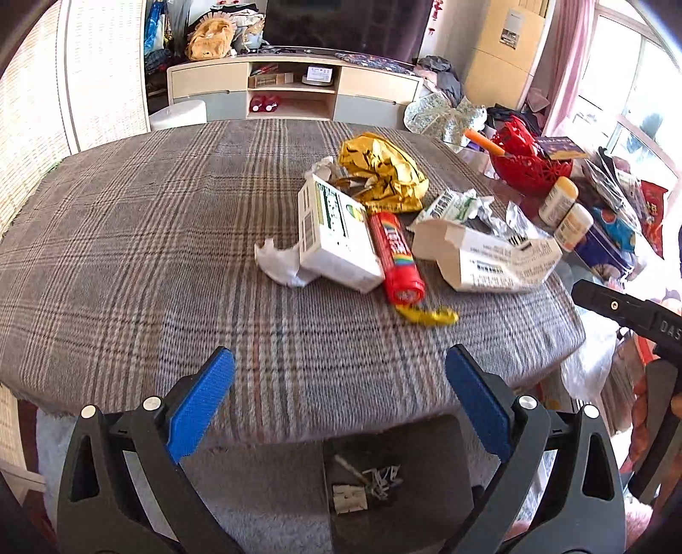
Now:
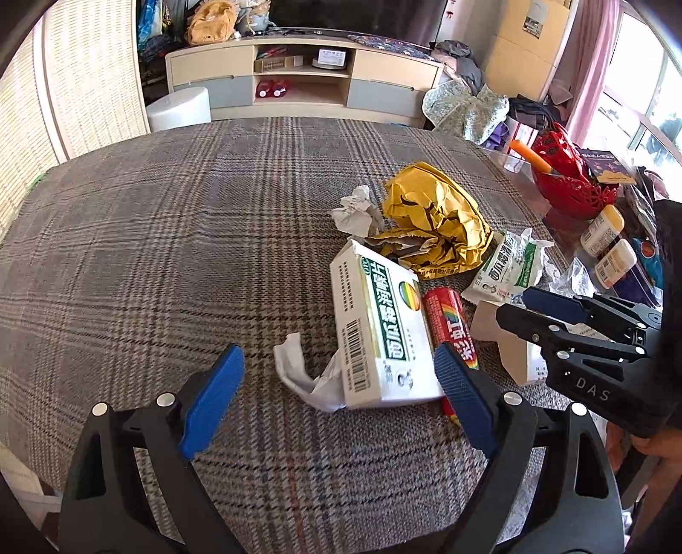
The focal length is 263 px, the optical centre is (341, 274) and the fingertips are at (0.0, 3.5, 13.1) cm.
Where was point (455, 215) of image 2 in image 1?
[389, 161]
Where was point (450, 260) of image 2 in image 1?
[389, 194]
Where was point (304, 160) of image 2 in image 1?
[287, 146]
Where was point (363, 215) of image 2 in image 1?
[325, 168]
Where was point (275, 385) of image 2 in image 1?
[253, 273]
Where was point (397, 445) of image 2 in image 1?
[347, 322]
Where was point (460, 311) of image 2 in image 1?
[398, 228]
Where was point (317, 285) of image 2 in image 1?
[290, 216]
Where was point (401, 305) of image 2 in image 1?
[347, 214]
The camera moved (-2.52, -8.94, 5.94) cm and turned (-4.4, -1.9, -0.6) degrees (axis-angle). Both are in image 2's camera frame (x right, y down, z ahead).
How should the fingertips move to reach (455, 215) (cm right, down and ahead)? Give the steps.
In image 1: (389, 161)
Lens distortion: too large to triangulate
Estimated depth ≈ 17.5 cm
Right of the camera ≈ 8.2 cm
Down from the camera ≈ -4.3 cm
Offset = (right, down, depth) - fingertips = (8.2, -4.3, 17.5) - (0.0, 3.5, 13.1) = (8.2, -7.8, 4.4) cm
Between the fingers? no
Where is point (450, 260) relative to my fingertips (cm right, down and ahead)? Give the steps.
In image 1: (389, 194)
Lens distortion: small
With the camera's turn undone = (389, 194) rotated by (4.4, 1.9, 0.6) degrees = (400, 171)
Parallax in y = 171 - 260 = -89 px
Pixels from centre = 171 - 274 = -103 px
Depth = (focal length · move down - pixels from centre · move ahead) / parallax = (263 · (-8.94) - (-103) · 5.94) / (-89) = (-2351.22 - (-611.82)) / (-89) = -1739.4 / (-89) = 19.5 cm
Right of the camera ≈ 8.6 cm
Down from the camera ≈ -1.2 cm
Offset = (right, down, depth) - fingertips = (8.6, -1.2, 19.5) - (0.0, 3.5, 13.1) = (8.6, -4.7, 6.4) cm
Between the fingers? no
